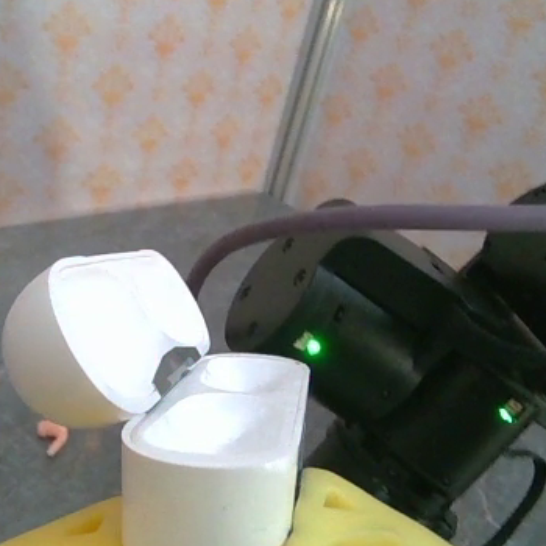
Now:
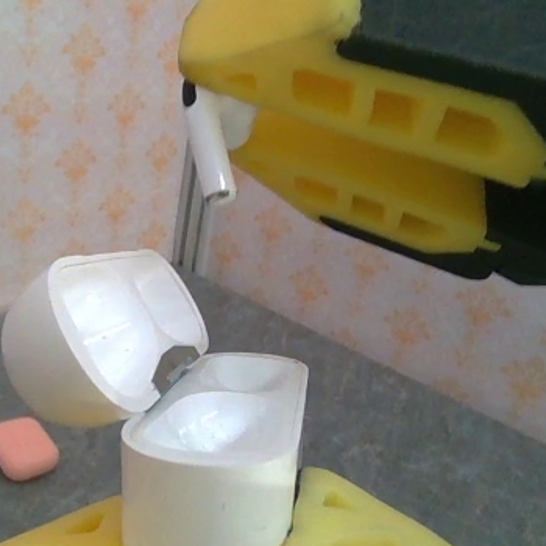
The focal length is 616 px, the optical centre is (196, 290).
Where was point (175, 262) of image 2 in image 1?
[264, 193]
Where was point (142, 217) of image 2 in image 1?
[243, 146]
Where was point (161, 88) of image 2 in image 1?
[276, 31]
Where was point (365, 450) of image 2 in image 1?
hidden
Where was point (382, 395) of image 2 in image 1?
hidden
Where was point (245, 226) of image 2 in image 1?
[333, 165]
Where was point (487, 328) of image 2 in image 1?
hidden
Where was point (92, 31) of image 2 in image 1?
out of view
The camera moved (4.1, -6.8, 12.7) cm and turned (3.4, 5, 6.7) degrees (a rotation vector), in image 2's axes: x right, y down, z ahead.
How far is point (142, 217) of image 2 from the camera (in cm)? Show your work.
Same point in image 1: (243, 146)
Lens distortion: small
Corrected for the turn = (243, 146) rotated by (-3.4, -5, -6.7) degrees = (174, 183)
Disparity in y = 183 - 217 = -34 px
Pixels from centre = 183 - 290 = -107 px
Depth = (focal length * move down - pixels from centre * move ahead) / disparity = (616 * (-6.8) - (-107) * 12.7) / (-34) = (-4188.8 - (-1358.9)) / (-34) = -2829.9 / (-34) = 83.2 cm
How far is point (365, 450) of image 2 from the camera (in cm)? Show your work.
Same point in image 1: hidden, so can't triangulate
Depth by eye ~ 56.6 cm
